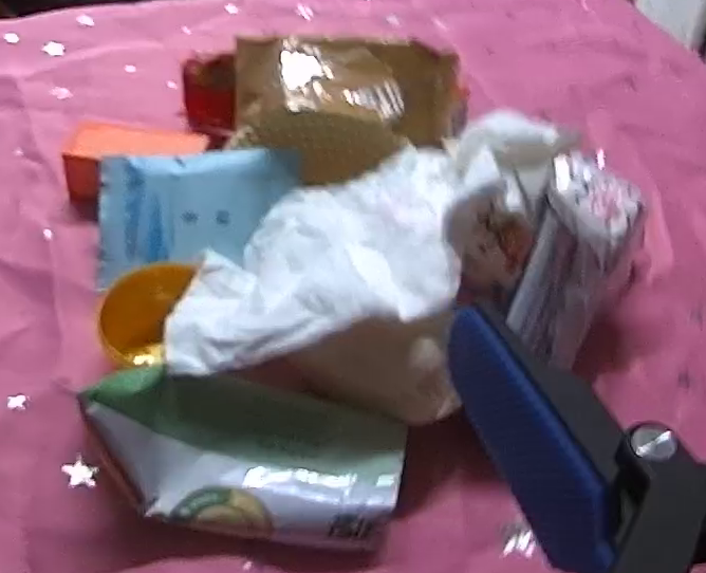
Q1. am i right that pixel (x=63, y=124) is further from camera than the pink-and-white carton at (x=582, y=247)
True or false?
A1. True.

Q2. How far from the camera would you say the green-and-white snack bag at (x=255, y=459) is?
A2. 0.167 meters.

Q3. how far away is the orange box at (x=85, y=162) from the camera in this shot
A3. 0.231 meters.

Q4. How far back is the light blue packet at (x=181, y=210) relative to the crumpled white plastic bag at (x=339, y=269), as seen by the camera?
A4. 0.043 meters.

Q5. Order pixel (x=108, y=213) and pixel (x=12, y=154) by distance to the camera: which is closest?
A5. Pixel (x=108, y=213).

Q6. Estimate how far from the lens the yellow lid at (x=138, y=316) is.
A6. 0.195 meters.

